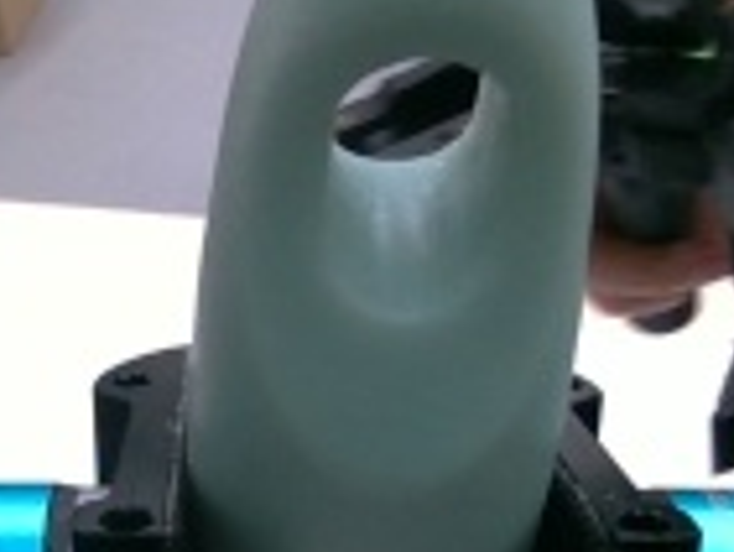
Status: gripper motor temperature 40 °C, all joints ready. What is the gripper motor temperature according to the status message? The gripper motor temperature is 40 °C.
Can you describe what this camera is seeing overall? A smooth, pale grey-green part with a rounded opening fills the middle of the view, with black mounting pieces on both sides and bright blue parts at the lower corners. Behind it are a bright white surface and a greyish area, and on the right a hand is next to a dark object.
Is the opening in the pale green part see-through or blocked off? See-through
What distance is the surface at (18, 346) from the camera at? Give it in centimeters. 65.3 cm.
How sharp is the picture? The picture is soft and blurry, with little fine detail.
